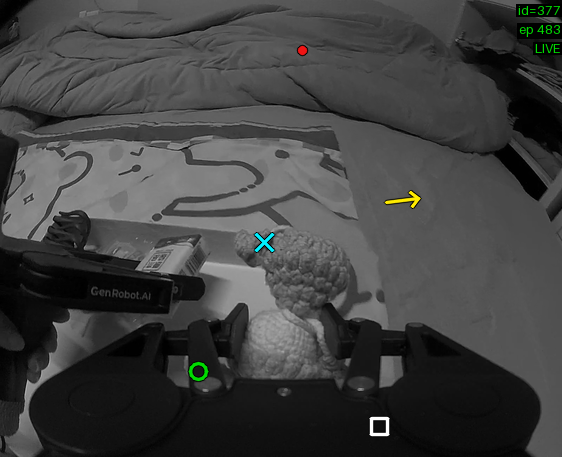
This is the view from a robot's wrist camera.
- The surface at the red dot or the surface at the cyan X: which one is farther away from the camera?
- Looks like the surface at the red dot.
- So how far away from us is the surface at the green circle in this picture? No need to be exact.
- The depth is 6 cm.
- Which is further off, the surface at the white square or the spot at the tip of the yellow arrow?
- The spot at the tip of the yellow arrow, by depth.
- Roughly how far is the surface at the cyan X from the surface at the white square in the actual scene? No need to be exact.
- Around 10 cm, point to point.
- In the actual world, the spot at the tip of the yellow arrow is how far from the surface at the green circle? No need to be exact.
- Just about 47 cm.
